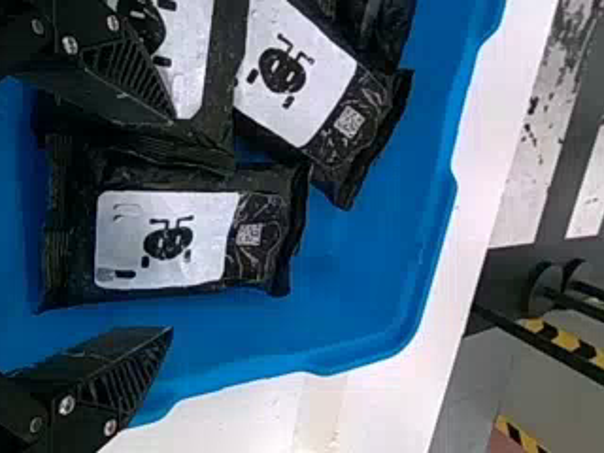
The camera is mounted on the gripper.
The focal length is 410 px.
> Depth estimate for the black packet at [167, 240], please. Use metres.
About 0.203 metres.
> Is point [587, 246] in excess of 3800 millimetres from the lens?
No
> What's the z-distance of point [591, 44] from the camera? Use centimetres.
Somewhere near 174.3 centimetres.
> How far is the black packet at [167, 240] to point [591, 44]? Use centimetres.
~220.6 centimetres
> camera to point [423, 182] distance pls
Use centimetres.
Roughly 24.7 centimetres.
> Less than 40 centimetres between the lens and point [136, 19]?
Yes
